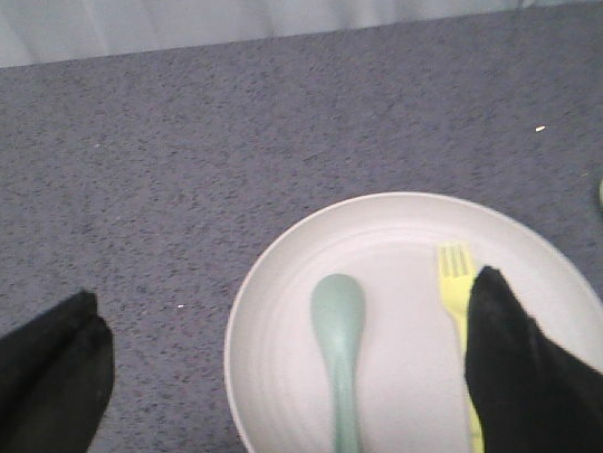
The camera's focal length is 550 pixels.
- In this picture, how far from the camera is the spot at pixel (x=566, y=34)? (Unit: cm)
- Looks like 52.5cm.
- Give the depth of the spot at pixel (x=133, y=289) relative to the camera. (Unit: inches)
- 16.1in or so.
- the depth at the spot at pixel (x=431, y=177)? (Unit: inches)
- 17.3in.
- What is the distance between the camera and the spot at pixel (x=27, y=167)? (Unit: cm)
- About 50.0cm from the camera.
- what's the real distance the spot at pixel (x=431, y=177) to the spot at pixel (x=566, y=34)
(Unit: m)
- Estimated: 0.225m.
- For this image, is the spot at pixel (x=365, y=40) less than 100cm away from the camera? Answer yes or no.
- Yes
